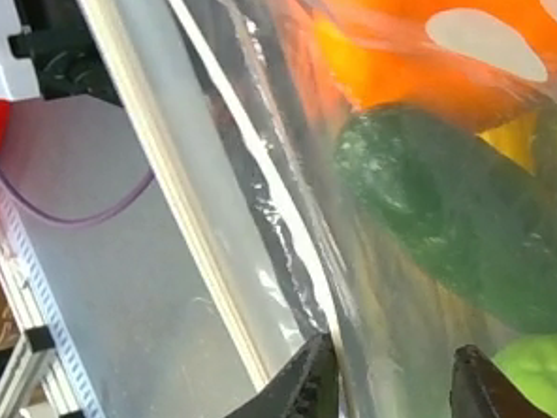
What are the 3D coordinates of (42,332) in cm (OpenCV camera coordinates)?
(-25.9, 13.9, 86.1)

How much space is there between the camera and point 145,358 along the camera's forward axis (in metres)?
0.699

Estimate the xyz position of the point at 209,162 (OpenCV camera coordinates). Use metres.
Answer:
(-0.012, -0.008, 0.142)

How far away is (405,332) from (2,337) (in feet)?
4.131

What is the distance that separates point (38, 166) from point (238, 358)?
0.364 metres

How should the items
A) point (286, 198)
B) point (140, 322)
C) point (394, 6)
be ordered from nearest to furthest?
point (286, 198), point (394, 6), point (140, 322)

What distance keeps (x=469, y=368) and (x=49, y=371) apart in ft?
2.718

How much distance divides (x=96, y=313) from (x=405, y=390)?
2.156 ft

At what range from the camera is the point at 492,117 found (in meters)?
0.157

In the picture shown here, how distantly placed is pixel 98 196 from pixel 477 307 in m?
0.615

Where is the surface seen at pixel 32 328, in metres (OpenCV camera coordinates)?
(-0.270, 0.135, 0.864)

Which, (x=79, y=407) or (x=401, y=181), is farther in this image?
(x=79, y=407)

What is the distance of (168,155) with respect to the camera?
0.141m

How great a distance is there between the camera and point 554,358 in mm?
155

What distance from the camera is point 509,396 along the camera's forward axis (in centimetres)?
10.5

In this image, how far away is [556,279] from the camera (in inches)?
6.11

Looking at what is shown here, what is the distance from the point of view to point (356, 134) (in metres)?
0.146

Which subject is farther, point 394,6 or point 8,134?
point 8,134

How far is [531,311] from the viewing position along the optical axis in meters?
0.153

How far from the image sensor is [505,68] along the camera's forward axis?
0.164 metres

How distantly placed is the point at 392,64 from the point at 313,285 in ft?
0.161

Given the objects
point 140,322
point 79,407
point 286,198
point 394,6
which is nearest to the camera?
point 286,198

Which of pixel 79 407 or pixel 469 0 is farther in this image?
pixel 79 407
